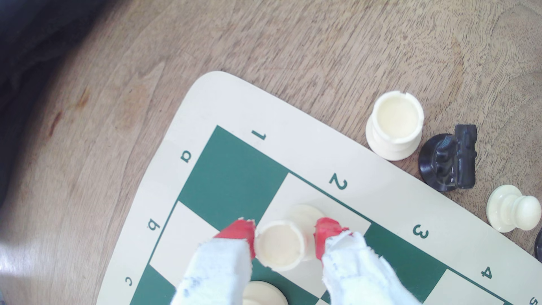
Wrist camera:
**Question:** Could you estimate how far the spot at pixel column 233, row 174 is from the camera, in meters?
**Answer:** 0.143 m

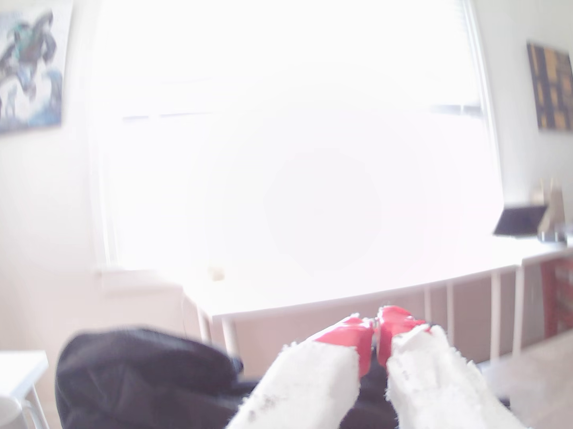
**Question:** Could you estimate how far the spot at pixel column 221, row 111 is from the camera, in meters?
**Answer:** 1.665 m

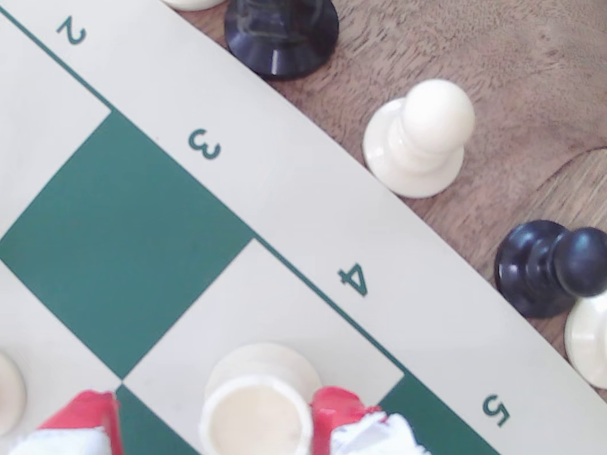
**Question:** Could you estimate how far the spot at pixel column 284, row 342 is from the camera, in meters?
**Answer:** 0.129 m

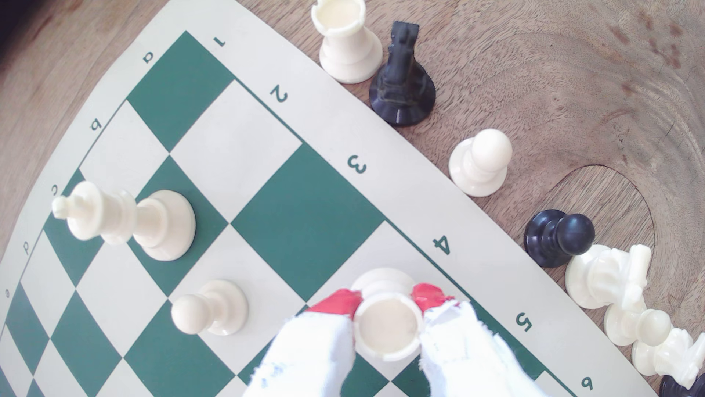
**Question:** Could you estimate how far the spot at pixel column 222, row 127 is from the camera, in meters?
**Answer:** 0.153 m

